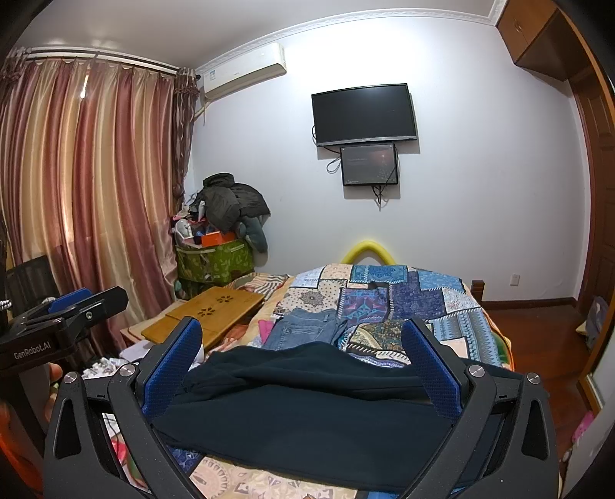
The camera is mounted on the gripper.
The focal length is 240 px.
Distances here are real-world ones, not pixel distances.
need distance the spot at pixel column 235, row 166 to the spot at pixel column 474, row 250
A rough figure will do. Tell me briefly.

My estimate is 210 centimeters.

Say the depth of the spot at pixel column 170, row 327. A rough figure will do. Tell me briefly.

Estimated at 82 centimeters.

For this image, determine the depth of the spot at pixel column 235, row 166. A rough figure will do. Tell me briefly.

Depth: 199 centimeters.

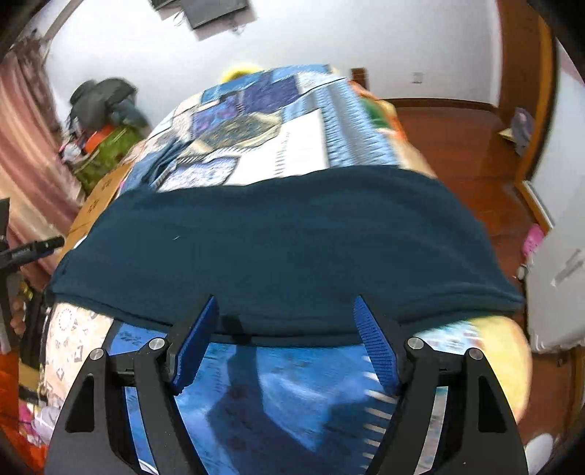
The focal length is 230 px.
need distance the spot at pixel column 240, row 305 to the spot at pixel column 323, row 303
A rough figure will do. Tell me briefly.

My estimate is 6 centimeters.

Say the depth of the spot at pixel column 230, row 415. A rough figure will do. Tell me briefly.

Estimated at 10 centimeters.

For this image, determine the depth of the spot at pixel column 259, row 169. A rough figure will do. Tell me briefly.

Depth: 32 centimeters.

